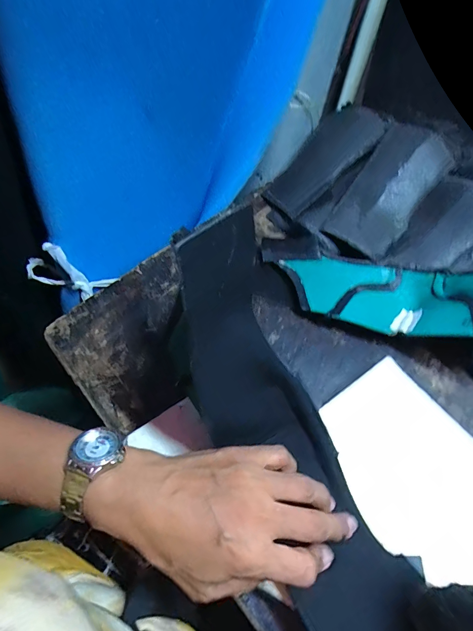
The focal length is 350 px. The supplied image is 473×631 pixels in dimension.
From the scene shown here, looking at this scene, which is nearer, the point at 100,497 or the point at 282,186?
the point at 100,497

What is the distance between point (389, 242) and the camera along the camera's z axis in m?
0.40

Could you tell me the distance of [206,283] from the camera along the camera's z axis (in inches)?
8.17

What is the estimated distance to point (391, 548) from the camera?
0.25 m

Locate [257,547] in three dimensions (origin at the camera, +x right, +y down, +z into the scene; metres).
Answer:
(0.012, 0.134, 0.203)

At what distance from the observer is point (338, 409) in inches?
12.33

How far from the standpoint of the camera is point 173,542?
20.7 centimetres

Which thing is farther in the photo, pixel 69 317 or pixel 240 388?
pixel 69 317

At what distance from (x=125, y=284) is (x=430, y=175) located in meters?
0.38

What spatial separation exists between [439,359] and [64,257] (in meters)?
0.48

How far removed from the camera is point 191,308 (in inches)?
8.17

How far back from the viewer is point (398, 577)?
0.24 metres

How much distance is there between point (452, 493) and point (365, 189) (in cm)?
32.6

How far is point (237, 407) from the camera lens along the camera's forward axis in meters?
0.26

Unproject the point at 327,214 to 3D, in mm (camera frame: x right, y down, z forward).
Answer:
(110, -121, 422)

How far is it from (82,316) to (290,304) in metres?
0.24

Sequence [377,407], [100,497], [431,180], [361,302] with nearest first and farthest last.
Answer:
1. [100,497]
2. [377,407]
3. [361,302]
4. [431,180]

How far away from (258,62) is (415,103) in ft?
1.21

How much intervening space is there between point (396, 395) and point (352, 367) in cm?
4.9

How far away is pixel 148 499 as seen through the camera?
0.21 meters

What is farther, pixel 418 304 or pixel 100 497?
pixel 418 304

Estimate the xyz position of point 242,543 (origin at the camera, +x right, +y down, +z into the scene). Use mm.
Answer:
(3, 131, 202)

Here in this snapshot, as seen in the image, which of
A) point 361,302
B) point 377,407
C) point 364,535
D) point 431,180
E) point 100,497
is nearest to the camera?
point 100,497
